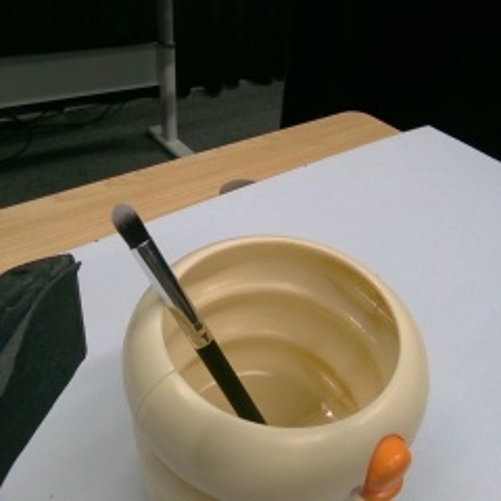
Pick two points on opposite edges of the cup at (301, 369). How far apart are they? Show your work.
Real size ≈ 9.5 cm
Opposite edges: (124, 369), (426, 369)
Size in the image = 426 − 124 = 302 px
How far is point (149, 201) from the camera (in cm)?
39.1
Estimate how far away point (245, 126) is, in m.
2.06
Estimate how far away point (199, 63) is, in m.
2.15
